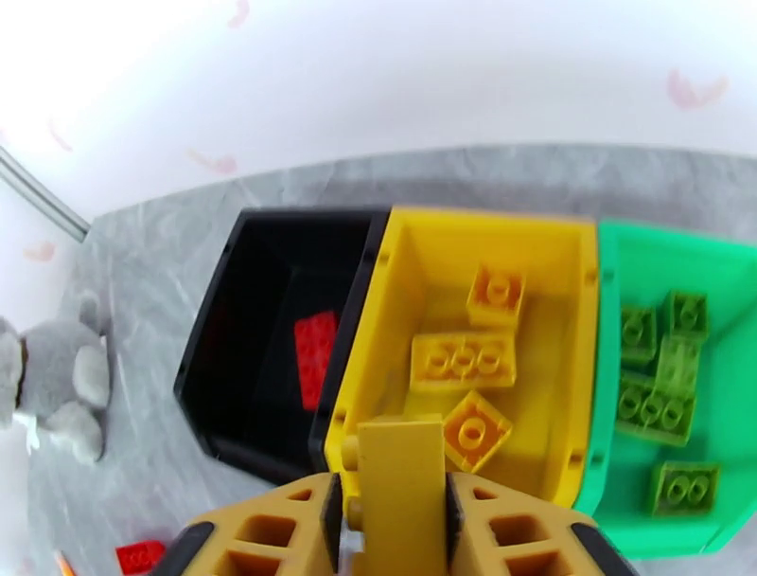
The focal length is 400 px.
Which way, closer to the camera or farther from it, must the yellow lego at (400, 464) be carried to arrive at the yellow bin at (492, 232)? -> farther
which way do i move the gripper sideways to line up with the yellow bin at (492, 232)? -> right
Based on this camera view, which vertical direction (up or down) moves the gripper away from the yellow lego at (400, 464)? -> down
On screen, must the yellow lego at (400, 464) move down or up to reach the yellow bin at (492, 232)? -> up
